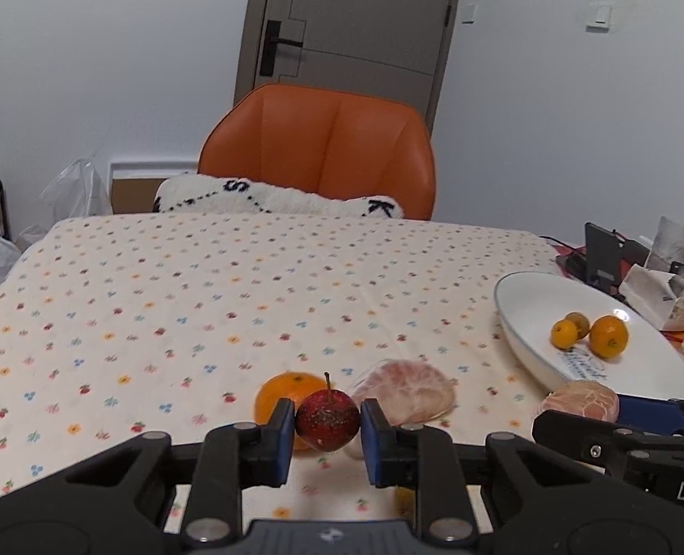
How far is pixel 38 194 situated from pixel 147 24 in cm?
82.1

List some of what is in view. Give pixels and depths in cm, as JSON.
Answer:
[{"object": "small red fruit", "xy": [327, 420], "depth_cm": 13.6}, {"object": "orange chair", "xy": [320, 153], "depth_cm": 84.4}]

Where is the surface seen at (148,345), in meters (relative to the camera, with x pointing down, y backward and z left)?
(0.044, -0.252, 0.129)

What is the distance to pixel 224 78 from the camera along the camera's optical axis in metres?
1.45

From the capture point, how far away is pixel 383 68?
1.61 metres

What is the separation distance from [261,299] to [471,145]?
1.46 m

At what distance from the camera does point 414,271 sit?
1.397 ft

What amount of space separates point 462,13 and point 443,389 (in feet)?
6.01

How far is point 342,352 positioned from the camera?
0.930 feet

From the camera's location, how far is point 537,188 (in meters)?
1.23

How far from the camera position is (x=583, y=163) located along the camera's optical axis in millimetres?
1038

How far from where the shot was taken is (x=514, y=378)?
0.946 ft

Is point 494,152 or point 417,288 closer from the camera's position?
point 417,288

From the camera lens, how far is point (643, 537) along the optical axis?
1.74 inches

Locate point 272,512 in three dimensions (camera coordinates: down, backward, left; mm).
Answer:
(106, -165, 31)

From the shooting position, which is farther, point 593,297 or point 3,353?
point 593,297

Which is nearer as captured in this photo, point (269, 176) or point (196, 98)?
point (269, 176)

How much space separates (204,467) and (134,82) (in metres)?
1.68
